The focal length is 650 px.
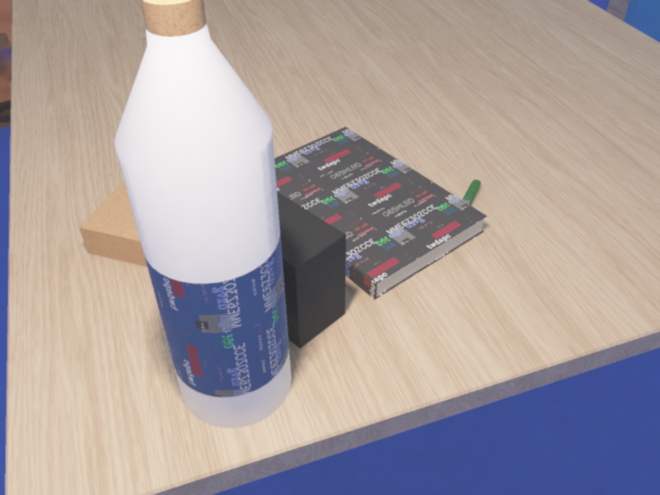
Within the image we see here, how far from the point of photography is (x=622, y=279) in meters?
0.607

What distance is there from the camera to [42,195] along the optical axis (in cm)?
70.9

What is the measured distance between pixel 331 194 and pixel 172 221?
0.330 metres

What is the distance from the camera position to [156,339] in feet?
1.825

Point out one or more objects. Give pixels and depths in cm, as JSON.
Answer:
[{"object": "book", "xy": [376, 208], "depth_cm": 65.4}, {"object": "plug", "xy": [472, 191], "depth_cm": 69.1}, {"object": "bottle", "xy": [207, 219], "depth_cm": 35.5}]

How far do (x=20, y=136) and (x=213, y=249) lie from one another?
548mm

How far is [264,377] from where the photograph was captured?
0.466 m

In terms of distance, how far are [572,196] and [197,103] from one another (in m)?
0.497

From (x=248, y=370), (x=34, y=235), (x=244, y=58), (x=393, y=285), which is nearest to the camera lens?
(x=248, y=370)

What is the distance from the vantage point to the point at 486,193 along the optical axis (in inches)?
27.80

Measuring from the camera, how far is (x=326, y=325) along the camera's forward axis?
56.0 cm

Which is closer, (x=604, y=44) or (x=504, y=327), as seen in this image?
(x=504, y=327)

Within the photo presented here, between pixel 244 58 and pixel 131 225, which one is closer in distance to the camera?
pixel 131 225

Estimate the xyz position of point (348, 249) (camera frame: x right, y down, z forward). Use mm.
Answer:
(17, 2, 609)

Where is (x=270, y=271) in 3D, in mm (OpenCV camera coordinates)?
(-38, 15, 412)

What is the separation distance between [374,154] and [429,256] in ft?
0.535

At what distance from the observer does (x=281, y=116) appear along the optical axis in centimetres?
82.9

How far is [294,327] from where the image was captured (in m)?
0.534
